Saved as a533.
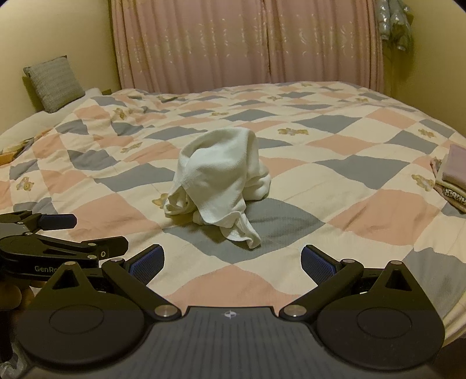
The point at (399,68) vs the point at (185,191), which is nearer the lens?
That would be the point at (185,191).
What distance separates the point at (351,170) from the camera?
Somewhere near 0.367 m.
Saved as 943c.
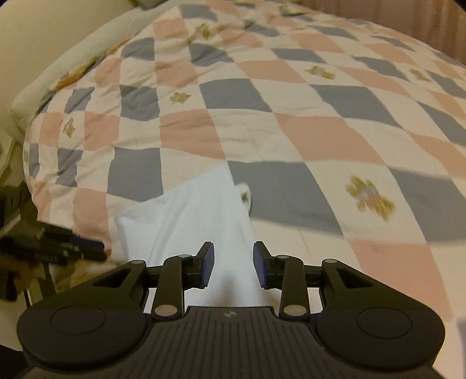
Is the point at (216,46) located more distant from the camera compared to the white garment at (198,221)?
Yes.
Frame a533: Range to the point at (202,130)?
0.648 m from the camera.
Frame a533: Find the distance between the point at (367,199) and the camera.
I'd estimate 0.296 m.
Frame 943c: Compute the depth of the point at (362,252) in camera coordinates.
The depth is 0.240 m.
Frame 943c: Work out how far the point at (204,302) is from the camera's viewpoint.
The camera is 0.237 m from the point at (204,302).
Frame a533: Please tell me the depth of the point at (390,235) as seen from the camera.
That's 0.235 m.
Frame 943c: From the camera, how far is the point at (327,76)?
It's 0.435 m away.
